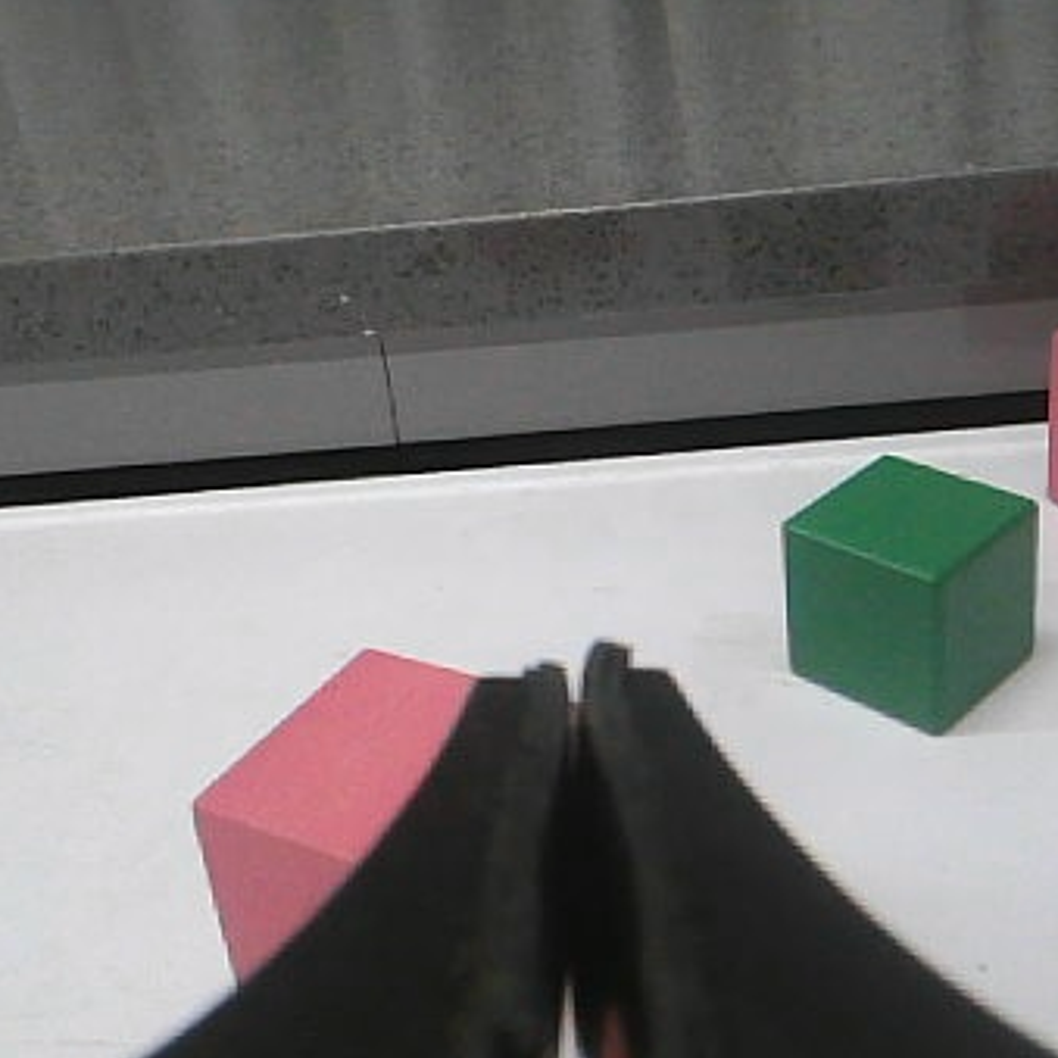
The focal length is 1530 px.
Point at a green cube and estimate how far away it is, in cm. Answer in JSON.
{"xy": [912, 566], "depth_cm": 38.6}
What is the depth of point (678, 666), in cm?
44.3
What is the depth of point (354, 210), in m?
0.540
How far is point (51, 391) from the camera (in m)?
0.558
